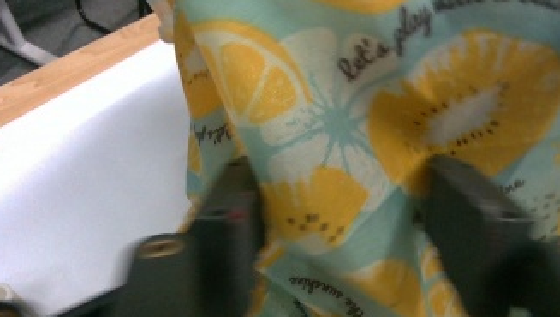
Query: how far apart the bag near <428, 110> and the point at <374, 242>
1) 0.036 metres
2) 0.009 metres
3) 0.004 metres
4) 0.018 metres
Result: 1
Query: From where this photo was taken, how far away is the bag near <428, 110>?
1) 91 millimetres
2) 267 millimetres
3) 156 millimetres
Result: 1
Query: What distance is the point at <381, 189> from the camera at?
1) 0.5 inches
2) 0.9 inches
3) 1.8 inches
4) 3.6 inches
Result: 4
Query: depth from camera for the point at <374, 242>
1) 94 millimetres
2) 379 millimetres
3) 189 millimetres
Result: 1
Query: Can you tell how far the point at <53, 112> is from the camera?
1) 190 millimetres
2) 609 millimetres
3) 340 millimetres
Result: 3
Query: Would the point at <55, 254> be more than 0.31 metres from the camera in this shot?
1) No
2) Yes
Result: 1
